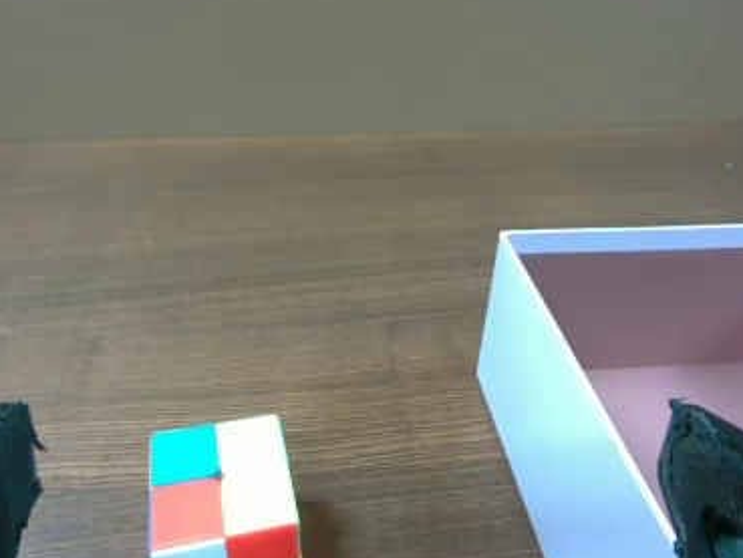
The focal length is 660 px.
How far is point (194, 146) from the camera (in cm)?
59.5
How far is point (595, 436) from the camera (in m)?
0.214
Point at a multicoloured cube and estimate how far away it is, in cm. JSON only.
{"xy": [222, 498], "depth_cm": 22.4}
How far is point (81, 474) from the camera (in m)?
0.289
